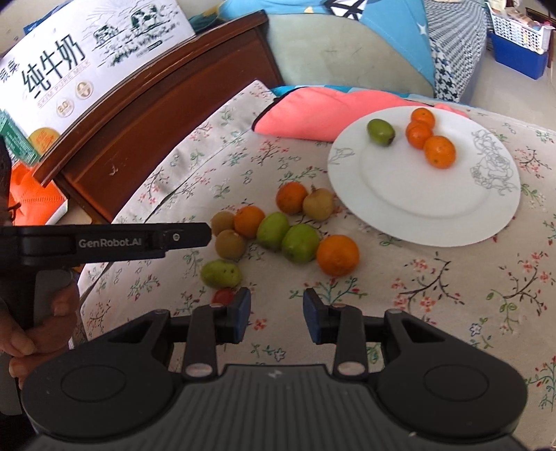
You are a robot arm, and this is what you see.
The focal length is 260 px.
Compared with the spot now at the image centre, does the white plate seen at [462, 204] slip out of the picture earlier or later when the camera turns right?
Later.

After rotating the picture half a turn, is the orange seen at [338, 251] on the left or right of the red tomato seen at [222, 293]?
Left.

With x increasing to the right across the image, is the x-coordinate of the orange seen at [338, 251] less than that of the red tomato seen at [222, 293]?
No.

